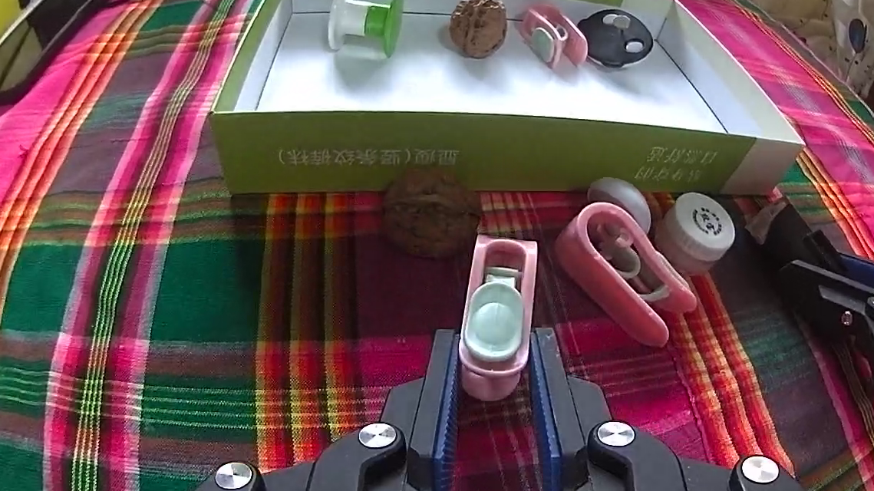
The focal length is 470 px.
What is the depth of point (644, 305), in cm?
13.4
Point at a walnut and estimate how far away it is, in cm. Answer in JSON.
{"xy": [477, 24], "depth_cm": 21.6}
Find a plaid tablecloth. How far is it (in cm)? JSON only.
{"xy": [109, 315], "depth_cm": 11.3}
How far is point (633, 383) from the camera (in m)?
0.136
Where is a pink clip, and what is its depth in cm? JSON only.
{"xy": [554, 35], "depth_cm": 23.4}
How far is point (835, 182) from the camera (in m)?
0.237
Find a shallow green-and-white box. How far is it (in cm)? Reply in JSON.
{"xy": [493, 150], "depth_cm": 15.6}
